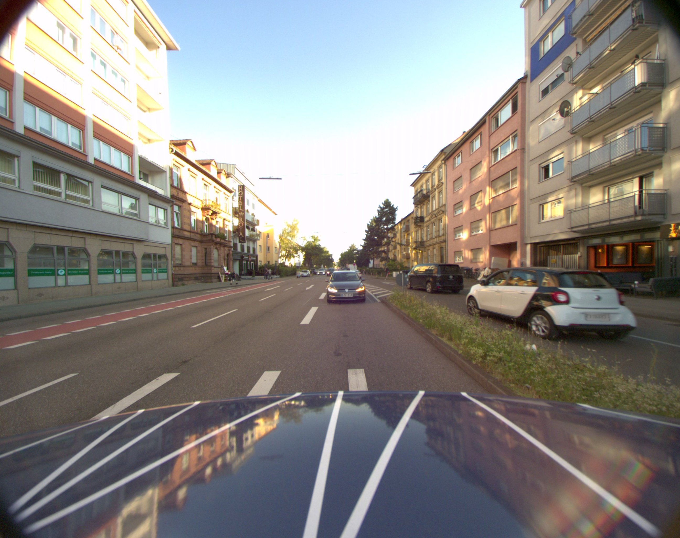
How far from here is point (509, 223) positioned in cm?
1964

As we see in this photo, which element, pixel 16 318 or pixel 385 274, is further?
pixel 385 274

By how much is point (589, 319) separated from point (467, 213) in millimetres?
25363

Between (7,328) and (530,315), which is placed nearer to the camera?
(530,315)

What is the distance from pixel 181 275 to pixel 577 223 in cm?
3091

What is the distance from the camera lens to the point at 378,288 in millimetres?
19429

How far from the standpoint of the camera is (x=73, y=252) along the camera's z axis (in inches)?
572

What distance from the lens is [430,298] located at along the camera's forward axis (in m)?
13.1

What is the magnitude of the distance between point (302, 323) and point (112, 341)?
15.9ft

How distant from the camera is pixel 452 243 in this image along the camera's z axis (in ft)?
98.2

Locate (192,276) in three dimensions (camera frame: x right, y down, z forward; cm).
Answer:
(-1575, 48, 2527)

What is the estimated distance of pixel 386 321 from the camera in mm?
7381

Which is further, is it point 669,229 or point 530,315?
point 669,229

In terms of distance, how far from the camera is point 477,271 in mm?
22196

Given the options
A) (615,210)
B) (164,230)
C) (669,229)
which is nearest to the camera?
(669,229)

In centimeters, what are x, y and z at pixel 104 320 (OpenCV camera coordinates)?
(-892, 183, 899)

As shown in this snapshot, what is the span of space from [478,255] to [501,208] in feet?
18.4

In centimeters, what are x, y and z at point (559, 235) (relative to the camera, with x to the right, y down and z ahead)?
(1399, -232, 1533)

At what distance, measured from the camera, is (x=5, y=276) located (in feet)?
36.6

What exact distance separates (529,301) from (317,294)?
11.9 meters

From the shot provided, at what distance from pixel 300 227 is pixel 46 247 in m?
45.6

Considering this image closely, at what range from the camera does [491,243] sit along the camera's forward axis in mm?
21755

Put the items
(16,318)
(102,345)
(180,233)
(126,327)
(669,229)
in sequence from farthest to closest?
(180,233) > (669,229) > (16,318) > (126,327) > (102,345)
